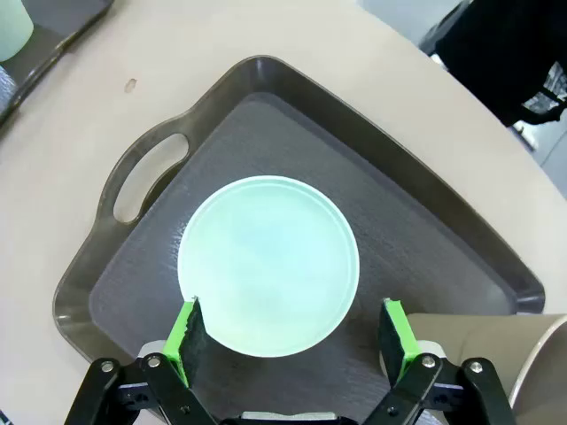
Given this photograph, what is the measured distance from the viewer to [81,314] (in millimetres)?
212

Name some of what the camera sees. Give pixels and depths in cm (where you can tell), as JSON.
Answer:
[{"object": "mint green bowl", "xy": [268, 264]}, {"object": "tan-brown cup", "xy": [531, 372]}, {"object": "dark mat", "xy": [398, 239], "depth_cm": 26.2}]

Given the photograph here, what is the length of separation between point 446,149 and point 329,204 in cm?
17.2

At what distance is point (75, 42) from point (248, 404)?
15.50 inches

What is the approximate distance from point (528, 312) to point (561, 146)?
1.74 m

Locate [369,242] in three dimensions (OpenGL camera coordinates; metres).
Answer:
(0.068, -0.018, -0.258)

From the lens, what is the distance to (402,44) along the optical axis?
0.31m

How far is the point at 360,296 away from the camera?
250 millimetres

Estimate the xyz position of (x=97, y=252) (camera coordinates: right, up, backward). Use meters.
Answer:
(-0.146, -0.025, -0.217)

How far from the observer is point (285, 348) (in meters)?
0.18

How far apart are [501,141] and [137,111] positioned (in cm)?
38.3

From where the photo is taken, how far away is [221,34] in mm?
278

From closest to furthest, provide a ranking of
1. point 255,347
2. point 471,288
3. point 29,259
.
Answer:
point 255,347 < point 29,259 < point 471,288

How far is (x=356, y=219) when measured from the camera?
260 millimetres

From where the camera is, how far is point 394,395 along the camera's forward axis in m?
0.07

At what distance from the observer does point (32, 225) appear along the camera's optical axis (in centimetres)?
22.6

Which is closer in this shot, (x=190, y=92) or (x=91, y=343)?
(x=91, y=343)
